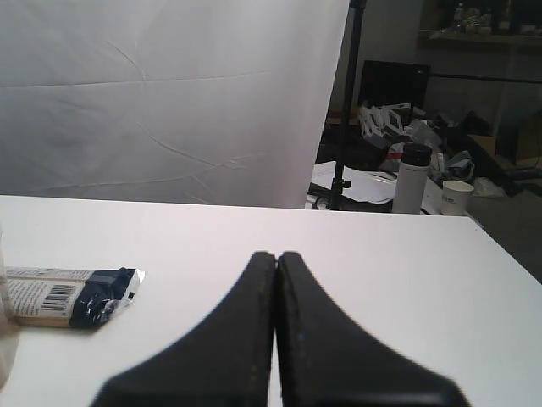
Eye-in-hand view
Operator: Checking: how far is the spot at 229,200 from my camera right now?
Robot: 109.1 cm
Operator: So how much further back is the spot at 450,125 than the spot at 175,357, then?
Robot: 306.0 cm
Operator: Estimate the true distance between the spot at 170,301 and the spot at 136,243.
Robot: 13.9 cm
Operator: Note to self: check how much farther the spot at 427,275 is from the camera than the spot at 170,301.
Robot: 8.4 cm
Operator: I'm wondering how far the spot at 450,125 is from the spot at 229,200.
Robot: 254.0 cm
